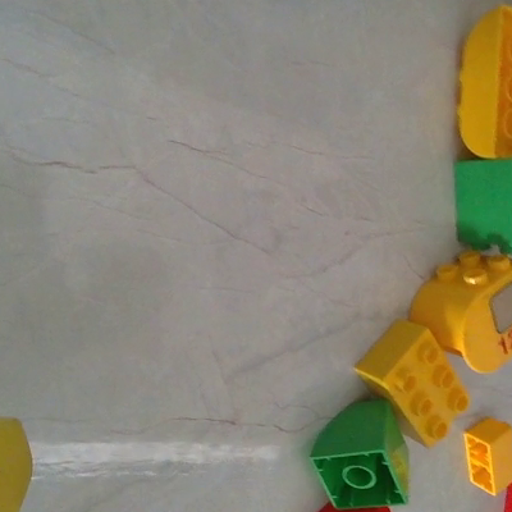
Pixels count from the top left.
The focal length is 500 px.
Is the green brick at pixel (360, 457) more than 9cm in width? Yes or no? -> no
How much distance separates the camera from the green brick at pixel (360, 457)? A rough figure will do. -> 20cm
